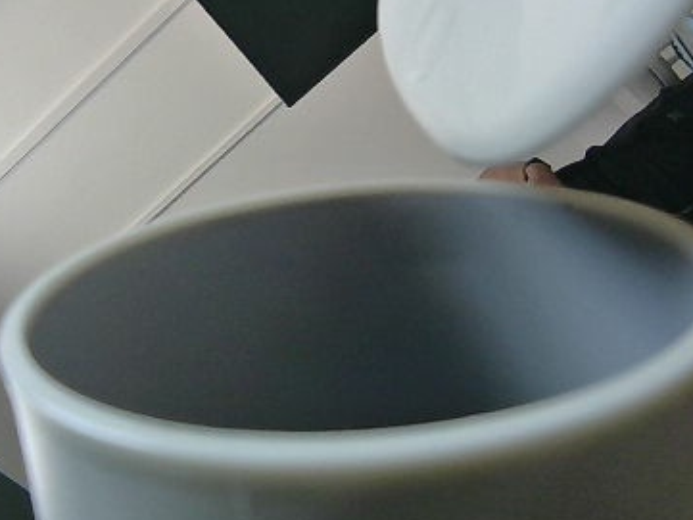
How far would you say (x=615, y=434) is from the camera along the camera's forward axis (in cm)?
8.6

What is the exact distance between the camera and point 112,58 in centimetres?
259.3

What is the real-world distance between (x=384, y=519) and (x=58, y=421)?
0.033 metres

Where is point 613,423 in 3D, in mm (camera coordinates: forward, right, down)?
(86, 25, 15)

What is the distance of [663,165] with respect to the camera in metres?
1.938

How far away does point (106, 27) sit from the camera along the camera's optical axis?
8.374 ft

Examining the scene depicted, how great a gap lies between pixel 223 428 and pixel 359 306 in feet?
0.090

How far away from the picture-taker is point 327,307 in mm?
137

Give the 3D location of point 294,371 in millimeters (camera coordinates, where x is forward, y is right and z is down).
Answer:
(136, -8, 17)

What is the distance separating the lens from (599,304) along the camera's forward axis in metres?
0.126

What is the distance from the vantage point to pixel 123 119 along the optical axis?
2.686m

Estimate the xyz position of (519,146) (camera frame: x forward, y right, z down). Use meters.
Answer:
(0.113, 0.022, -0.014)

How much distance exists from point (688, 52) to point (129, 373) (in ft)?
4.670

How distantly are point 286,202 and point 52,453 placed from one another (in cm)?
5.7

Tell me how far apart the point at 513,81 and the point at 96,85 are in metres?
2.674

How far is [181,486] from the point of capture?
0.079 metres

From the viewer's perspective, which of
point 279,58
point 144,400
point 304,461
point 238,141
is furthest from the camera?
point 238,141

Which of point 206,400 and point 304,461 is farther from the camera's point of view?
point 206,400

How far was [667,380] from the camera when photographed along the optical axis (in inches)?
3.60

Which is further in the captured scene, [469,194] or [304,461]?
[469,194]

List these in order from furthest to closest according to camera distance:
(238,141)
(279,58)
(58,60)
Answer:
(238,141)
(58,60)
(279,58)

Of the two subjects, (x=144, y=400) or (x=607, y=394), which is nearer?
(x=607, y=394)

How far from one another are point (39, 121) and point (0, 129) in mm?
120
